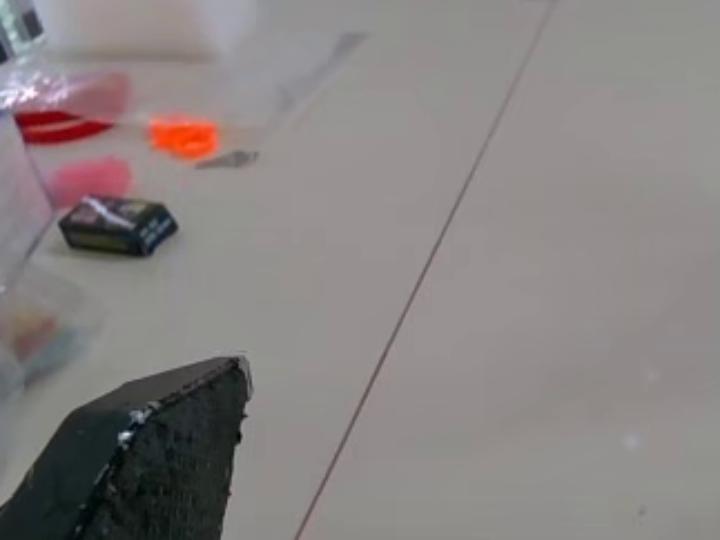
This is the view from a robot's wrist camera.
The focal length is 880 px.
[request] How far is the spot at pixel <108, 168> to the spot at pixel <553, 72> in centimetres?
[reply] 27.2
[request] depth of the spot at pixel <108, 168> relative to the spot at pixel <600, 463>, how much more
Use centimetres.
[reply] 24.6
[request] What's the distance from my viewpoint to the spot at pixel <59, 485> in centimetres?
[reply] 6.9
